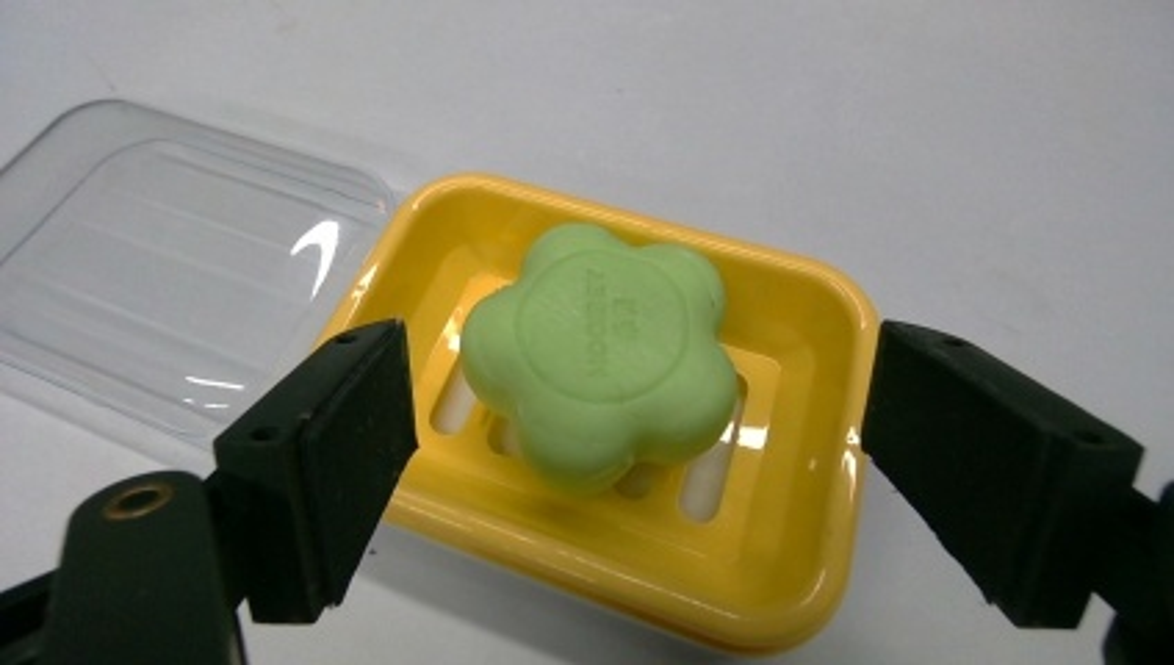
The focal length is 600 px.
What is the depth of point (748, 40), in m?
0.24
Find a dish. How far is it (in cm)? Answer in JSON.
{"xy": [809, 320], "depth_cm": 15.7}
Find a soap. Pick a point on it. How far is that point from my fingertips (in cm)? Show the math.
Where the fingertips would meet: pixel (633, 378), depth ~ 11.2 cm
Soap: pixel (599, 358), depth ~ 12.9 cm
Ahead = object depth - fingertip depth = 12.9 - 11.2 = 1.7 cm
Right of the fingertips ~ -0.6 cm
Down from the fingertips ~ -0.3 cm
Distance = sqrt(ahead**2 + right**2 + down**2) = sqrt(1.7**2 + (-0.6)**2 + (-0.3)**2) = 1.8 cm
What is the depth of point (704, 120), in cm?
22.5
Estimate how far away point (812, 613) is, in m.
0.12
